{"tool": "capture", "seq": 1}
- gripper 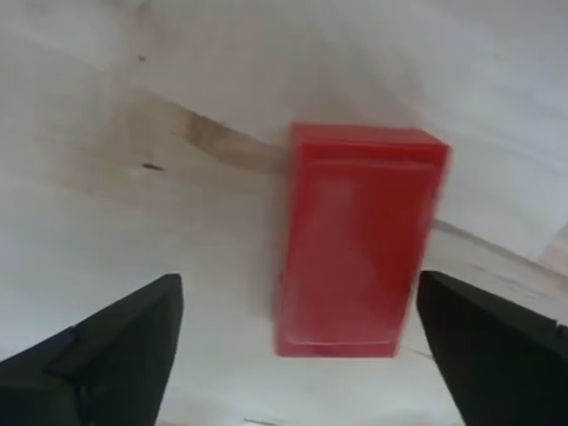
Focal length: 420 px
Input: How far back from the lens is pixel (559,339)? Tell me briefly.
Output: The camera sees pixel (559,339) at a depth of 70 millimetres.
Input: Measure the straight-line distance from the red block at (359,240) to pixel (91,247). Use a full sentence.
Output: A string stretched from the red block at (359,240) to pixel (91,247) would measure 74 millimetres.
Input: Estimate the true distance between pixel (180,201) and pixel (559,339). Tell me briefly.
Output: As the crow flies, pixel (180,201) to pixel (559,339) is 89 millimetres.
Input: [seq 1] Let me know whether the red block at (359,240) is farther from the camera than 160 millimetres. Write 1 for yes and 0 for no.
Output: 0
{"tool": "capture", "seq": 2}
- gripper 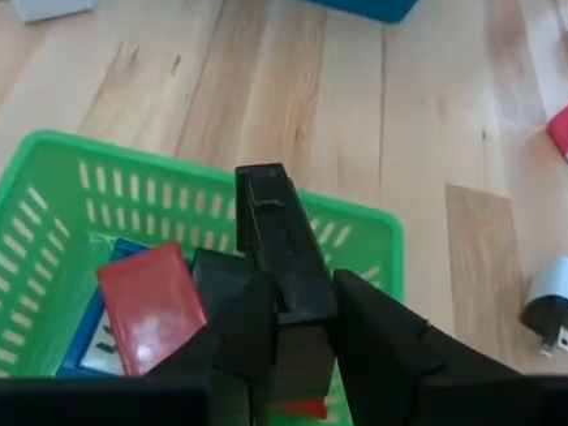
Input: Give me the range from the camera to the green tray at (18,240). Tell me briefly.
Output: The green tray at (18,240) sits 159 millimetres from the camera.
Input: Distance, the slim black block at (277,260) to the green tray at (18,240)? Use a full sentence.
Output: The straight-line distance between the slim black block at (277,260) and the green tray at (18,240) is 115 millimetres.
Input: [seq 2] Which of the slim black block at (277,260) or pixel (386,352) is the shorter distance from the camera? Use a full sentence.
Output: Looking at the slim black block at (277,260) and pixel (386,352), what sits nearer the lens is pixel (386,352).
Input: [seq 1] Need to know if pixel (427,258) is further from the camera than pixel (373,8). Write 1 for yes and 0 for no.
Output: 1
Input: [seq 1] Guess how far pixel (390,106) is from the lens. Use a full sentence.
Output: Judging by eye, pixel (390,106) is 111 millimetres from the camera.
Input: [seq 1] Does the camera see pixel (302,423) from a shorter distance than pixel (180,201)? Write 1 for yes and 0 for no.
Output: 0
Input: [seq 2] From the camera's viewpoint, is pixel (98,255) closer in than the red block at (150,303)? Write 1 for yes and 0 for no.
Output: 0
